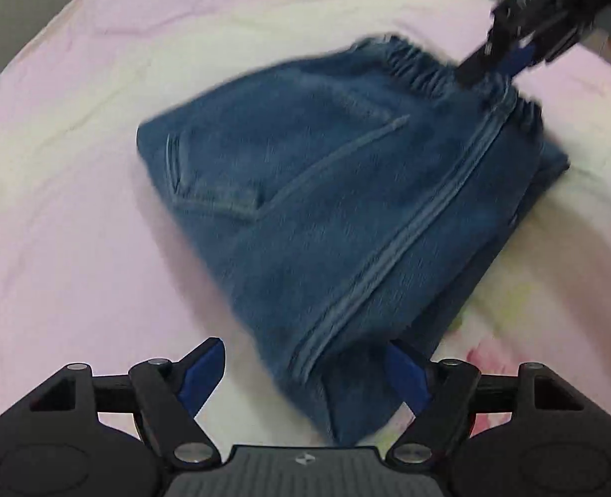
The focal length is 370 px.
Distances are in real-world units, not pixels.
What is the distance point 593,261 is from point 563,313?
0.062 meters

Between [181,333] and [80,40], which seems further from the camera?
[80,40]

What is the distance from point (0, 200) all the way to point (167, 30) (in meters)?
0.413

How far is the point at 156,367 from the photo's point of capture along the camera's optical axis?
96 mm

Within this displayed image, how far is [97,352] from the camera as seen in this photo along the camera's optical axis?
246mm

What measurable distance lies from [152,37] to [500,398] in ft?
2.339

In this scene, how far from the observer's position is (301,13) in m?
0.535

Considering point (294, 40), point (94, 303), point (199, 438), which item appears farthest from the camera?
point (294, 40)

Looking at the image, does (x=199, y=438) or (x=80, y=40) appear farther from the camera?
(x=80, y=40)

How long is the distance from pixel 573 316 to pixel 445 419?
0.744ft

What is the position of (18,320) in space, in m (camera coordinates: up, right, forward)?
(-0.067, -0.275, 0.270)

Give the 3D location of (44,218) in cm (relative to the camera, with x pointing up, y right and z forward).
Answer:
(3.5, -29.0, 33.6)

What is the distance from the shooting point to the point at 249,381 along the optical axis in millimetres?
225

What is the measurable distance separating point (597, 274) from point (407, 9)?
0.515 metres

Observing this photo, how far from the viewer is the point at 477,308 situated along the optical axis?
0.769ft

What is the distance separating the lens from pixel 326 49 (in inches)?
17.95

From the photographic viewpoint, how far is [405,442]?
0.063m

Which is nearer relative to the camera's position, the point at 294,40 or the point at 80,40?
the point at 294,40

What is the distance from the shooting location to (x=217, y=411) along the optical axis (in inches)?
8.52

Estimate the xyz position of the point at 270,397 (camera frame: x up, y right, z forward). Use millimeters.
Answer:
(-93, -22, 219)

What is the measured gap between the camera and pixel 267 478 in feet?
0.178

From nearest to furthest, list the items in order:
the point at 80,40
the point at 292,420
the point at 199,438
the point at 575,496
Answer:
the point at 575,496, the point at 199,438, the point at 292,420, the point at 80,40

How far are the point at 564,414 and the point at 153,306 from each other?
0.876ft
